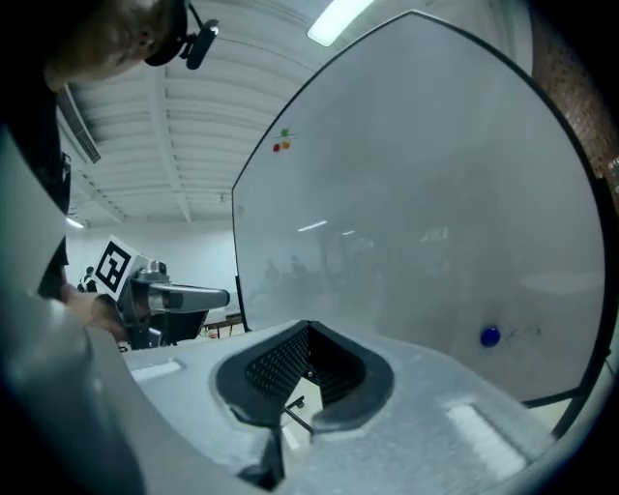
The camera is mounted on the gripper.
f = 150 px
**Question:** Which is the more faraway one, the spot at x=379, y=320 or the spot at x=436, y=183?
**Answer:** the spot at x=379, y=320

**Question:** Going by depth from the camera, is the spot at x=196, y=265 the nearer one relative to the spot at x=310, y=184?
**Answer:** no

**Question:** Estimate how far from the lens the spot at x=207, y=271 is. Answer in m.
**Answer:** 3.18m

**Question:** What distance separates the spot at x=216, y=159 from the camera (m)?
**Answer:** 1.85m

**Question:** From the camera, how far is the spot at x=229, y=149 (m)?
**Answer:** 1.76m

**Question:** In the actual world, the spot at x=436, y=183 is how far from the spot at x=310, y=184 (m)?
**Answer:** 0.26m

